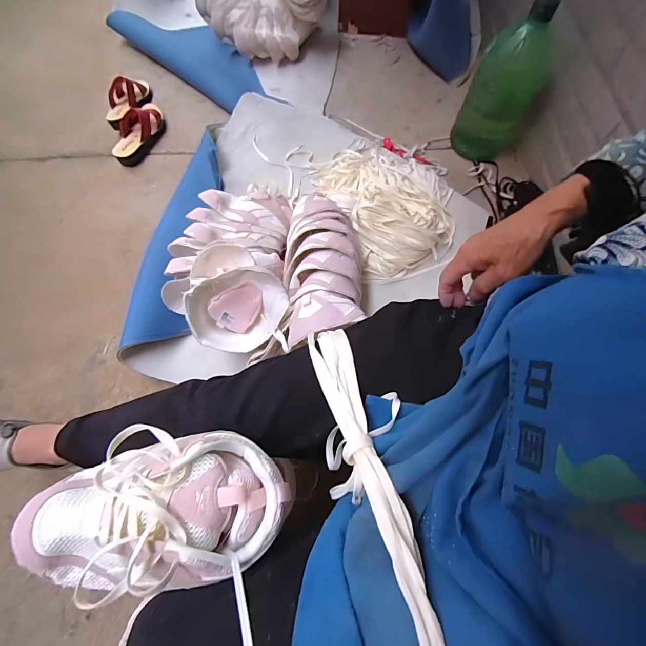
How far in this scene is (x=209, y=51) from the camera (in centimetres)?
120.8

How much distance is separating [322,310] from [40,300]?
0.752 meters

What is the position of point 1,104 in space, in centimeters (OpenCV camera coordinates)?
(-118.6, -80.6, 127.3)

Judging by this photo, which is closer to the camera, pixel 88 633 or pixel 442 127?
pixel 88 633

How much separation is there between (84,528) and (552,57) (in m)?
1.182

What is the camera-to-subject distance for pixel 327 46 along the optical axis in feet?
4.147

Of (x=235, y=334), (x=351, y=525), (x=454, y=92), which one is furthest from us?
(x=454, y=92)

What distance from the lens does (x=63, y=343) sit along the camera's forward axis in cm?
79.9

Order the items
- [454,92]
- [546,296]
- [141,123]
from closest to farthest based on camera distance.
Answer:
[546,296], [141,123], [454,92]

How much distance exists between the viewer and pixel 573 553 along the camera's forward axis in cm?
20.8

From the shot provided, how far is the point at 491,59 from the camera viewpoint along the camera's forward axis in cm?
82.7

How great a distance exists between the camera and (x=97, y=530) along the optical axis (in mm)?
290

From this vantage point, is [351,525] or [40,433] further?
[40,433]

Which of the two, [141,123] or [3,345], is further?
[141,123]

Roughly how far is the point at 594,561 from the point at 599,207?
11.80 inches

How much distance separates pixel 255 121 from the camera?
1031 mm

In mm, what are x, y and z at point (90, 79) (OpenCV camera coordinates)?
(-834, -873, 1237)

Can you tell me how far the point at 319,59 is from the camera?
1229mm

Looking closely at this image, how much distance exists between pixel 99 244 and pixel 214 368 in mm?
490

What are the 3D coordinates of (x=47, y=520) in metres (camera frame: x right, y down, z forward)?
(-0.232, 0.166, 0.291)

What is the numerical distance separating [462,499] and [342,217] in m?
0.599

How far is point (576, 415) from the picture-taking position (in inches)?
7.75

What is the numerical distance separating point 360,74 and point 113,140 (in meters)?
0.853
